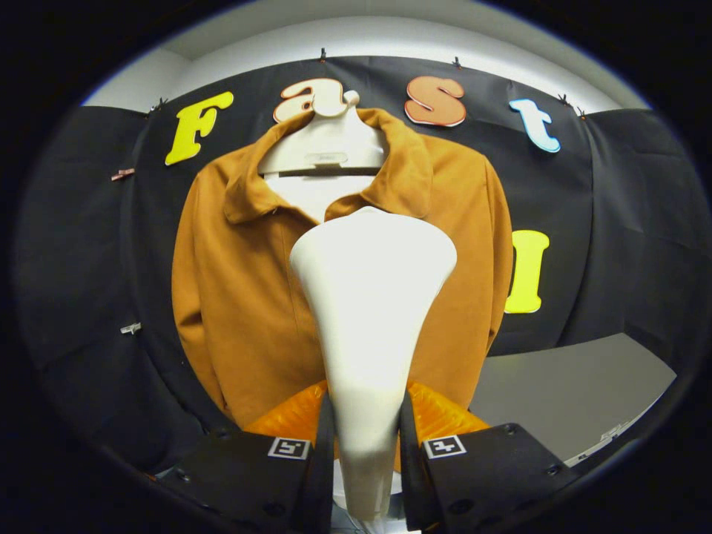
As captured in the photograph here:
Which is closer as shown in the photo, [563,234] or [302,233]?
[302,233]

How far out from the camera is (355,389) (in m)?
0.103

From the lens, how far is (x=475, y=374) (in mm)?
240

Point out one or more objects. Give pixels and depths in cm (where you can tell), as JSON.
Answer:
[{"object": "brown jacket", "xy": [244, 297], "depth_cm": 26.1}, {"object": "white garment steamer", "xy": [371, 311], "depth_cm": 11.5}, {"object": "white hanger form", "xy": [325, 148]}]

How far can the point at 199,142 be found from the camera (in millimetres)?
657

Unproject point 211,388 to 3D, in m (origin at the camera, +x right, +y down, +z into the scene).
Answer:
(-0.231, 0.214, 0.286)

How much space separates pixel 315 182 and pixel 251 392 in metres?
0.317

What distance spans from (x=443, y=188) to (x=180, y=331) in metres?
0.400

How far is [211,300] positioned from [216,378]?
5.82 inches

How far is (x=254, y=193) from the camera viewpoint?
0.228 m

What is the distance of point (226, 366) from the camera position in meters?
0.269

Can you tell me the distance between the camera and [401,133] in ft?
0.728

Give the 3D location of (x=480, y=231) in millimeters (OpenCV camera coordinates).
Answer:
(133, -46, 236)

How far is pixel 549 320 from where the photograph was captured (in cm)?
71.9

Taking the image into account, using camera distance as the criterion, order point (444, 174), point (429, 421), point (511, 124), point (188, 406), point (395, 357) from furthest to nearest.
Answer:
point (188, 406) > point (511, 124) > point (444, 174) > point (395, 357) > point (429, 421)

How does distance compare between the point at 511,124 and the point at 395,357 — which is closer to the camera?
the point at 395,357

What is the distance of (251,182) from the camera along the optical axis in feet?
0.736

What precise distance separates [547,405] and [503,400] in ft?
0.278
